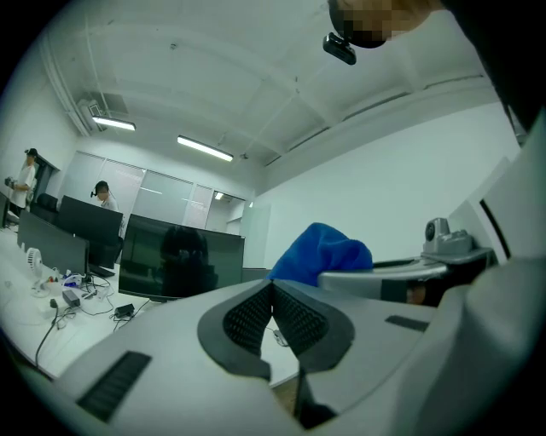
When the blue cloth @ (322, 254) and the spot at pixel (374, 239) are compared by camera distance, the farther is the spot at pixel (374, 239).
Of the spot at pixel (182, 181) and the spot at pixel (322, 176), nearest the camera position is the spot at pixel (322, 176).
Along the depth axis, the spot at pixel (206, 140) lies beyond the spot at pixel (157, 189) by 0.5 m.
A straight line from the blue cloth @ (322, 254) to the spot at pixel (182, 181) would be 3.3 m long.
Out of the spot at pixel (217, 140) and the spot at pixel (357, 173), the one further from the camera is the spot at pixel (217, 140).
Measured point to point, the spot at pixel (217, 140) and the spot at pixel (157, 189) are 1.8 m apart.
